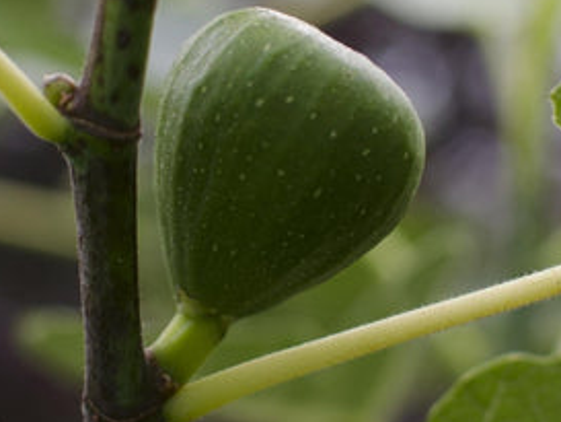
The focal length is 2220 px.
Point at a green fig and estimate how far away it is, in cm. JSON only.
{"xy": [276, 161], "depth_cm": 29.4}
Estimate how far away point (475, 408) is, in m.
0.294
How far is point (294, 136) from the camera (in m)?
0.294
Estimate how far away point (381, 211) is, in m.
0.298
